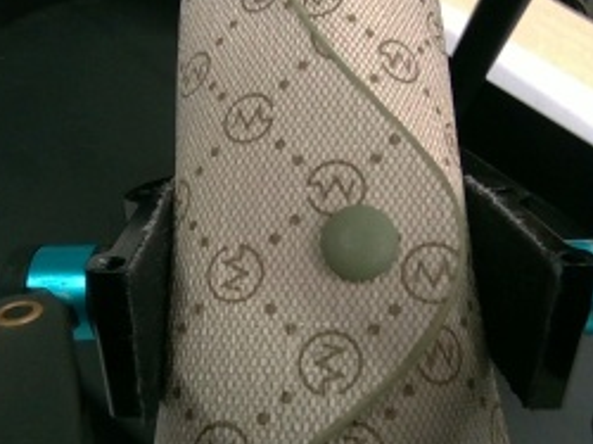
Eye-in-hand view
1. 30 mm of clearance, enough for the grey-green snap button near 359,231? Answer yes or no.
yes
